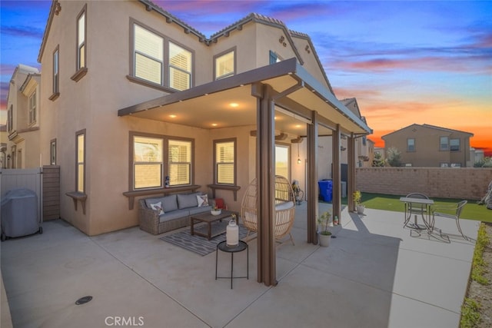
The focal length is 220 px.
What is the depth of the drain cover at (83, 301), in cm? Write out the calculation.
Edge pixels: (74, 303), (92, 297)
Actual size ~ 24.3 cm
Apparent size = sqrt((92 - 74)**2 + (303 - 297)**2) = 19 px
Depth = focal length * actual size / apparent size = 220 * 24.3 / 19 = 281.4 cm
